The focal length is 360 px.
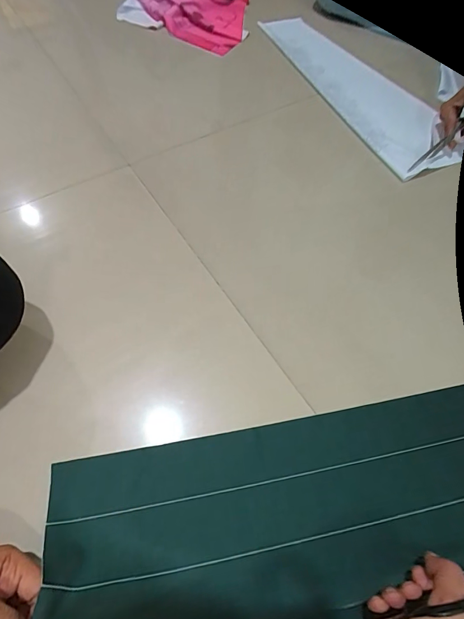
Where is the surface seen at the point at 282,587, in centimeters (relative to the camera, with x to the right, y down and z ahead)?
(5.0, 27.1, 35.3)

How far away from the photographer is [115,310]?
52.1cm

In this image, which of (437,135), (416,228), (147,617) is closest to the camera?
(147,617)

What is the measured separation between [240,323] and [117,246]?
9.55 inches

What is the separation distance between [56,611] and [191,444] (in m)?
0.181

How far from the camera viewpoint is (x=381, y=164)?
0.649 m

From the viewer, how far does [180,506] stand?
1.266 ft

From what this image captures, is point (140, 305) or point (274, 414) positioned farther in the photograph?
point (140, 305)

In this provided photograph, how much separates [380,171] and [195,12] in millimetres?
579

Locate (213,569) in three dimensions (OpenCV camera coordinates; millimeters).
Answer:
(-18, 257, 358)

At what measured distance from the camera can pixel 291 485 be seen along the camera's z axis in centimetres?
40.1

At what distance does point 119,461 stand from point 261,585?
7.51 inches

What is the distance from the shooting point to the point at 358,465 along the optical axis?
1.348 feet

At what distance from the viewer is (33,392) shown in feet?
1.424

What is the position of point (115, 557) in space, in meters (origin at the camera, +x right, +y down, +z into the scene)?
(-0.113, 0.240, 0.351)

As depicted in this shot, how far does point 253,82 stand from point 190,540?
105.4 centimetres

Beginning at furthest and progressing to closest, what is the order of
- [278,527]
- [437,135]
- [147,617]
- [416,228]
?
[416,228] > [437,135] > [278,527] > [147,617]

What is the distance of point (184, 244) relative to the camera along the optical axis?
0.561 m

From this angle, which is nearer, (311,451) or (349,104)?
(311,451)

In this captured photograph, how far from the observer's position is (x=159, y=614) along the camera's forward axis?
0.330 m

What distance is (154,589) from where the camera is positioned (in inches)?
13.47

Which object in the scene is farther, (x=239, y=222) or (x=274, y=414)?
(x=239, y=222)

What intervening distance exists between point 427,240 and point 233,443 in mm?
947
